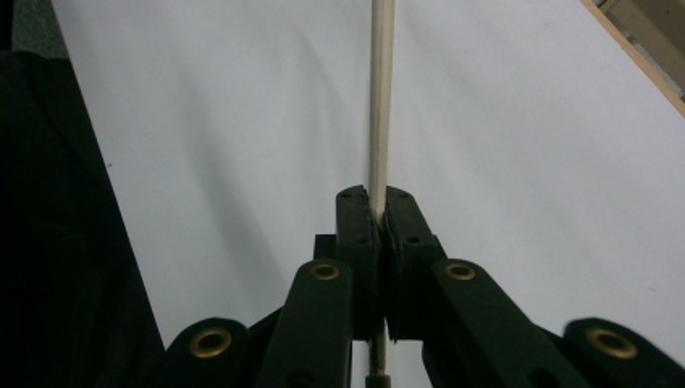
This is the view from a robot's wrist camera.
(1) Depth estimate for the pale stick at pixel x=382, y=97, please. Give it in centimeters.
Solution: ~8.7 centimeters
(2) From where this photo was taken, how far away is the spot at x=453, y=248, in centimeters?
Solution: ~19.0 centimeters
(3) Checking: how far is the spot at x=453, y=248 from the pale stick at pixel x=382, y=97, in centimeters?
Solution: ~12.7 centimeters
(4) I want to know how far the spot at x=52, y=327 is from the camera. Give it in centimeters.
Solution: ~19.5 centimeters
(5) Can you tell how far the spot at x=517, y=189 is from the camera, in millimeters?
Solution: ~227 millimeters
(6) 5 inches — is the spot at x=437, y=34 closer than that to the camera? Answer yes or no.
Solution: No
